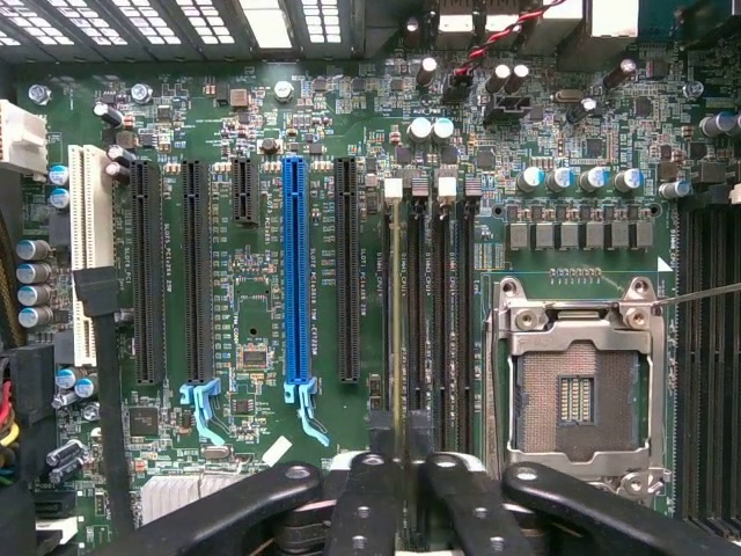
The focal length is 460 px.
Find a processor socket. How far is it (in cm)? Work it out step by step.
Location: (585, 359)
Edges: (508, 391), (664, 386)
Apparent span = √((664 − 508)² + (391 − 386)²) = 156 px
Real span ≈ 6.7 cm
Distance = focal length × real span / apparent span = 460 × 6.7 / 156 = 19.8 cm
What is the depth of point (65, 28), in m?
0.16
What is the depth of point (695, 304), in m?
0.19
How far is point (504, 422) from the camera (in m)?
0.19
